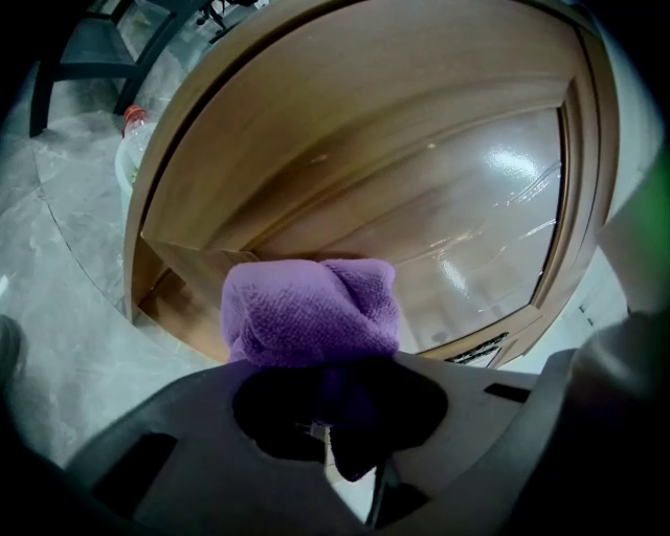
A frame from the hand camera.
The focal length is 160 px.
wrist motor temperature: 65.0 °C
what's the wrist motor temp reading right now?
The wrist motor is reading 65.0 °C.

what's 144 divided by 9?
16

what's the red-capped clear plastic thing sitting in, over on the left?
It's in a whitish bin-like container on the floor.

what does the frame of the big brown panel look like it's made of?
wood, or a wood-look finish

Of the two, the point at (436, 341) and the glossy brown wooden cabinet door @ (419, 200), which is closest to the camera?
The glossy brown wooden cabinet door @ (419, 200).

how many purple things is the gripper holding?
just one

